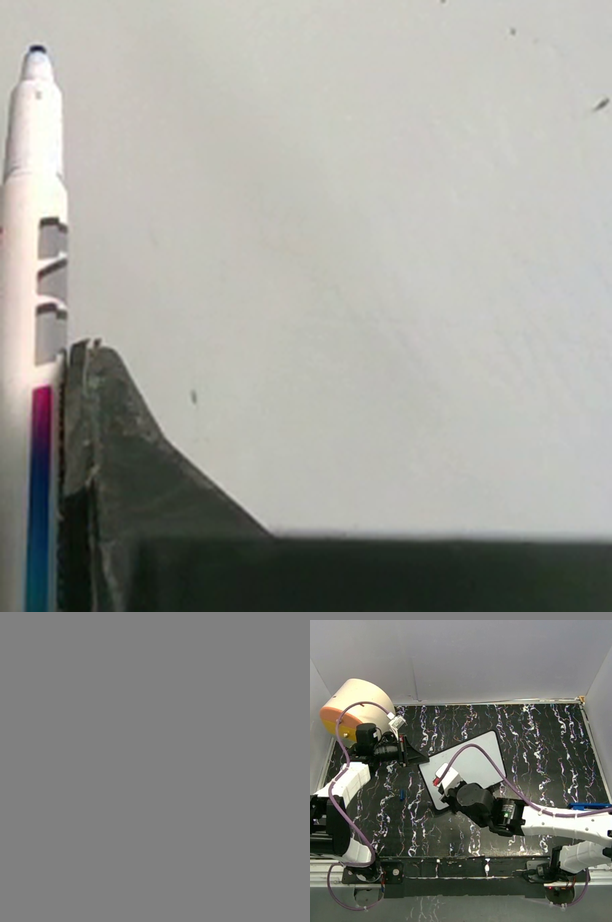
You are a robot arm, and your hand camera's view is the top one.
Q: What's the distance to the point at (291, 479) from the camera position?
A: approximately 0.318 m
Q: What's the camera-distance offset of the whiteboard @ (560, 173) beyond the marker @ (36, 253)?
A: approximately 0.123 m
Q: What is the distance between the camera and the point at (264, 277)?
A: approximately 0.284 m
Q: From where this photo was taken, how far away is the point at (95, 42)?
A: approximately 0.249 m
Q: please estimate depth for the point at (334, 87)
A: approximately 0.257 m
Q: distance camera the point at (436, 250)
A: approximately 0.280 m
